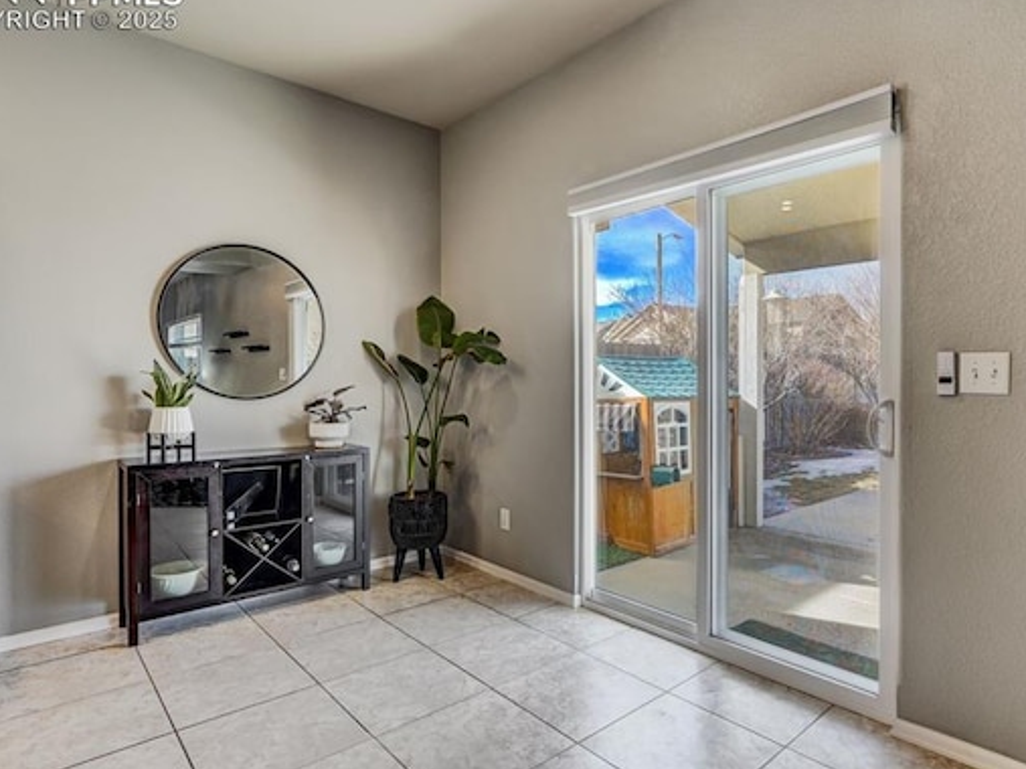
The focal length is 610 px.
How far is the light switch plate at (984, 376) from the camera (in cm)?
177.7
